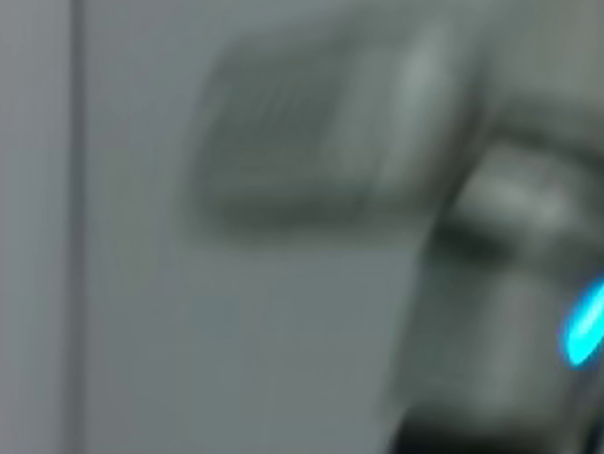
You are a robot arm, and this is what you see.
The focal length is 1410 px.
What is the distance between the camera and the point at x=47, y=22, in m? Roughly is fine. 0.78
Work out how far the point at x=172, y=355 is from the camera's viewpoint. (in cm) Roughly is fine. 83
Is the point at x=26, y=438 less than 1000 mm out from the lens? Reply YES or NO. YES
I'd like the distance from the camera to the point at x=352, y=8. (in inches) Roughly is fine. 31
